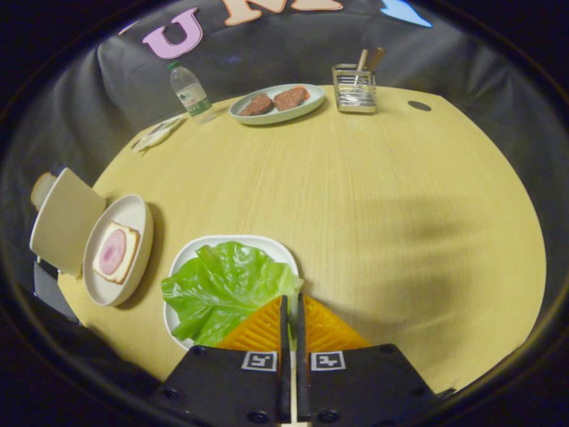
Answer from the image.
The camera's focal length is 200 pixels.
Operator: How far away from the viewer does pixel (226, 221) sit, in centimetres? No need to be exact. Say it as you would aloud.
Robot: twenty-three centimetres
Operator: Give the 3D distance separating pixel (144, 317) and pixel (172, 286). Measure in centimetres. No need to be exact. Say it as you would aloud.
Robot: ten centimetres
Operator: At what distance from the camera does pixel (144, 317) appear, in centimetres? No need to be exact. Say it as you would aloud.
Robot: seventeen centimetres
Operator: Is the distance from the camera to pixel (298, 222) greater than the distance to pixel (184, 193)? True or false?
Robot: false
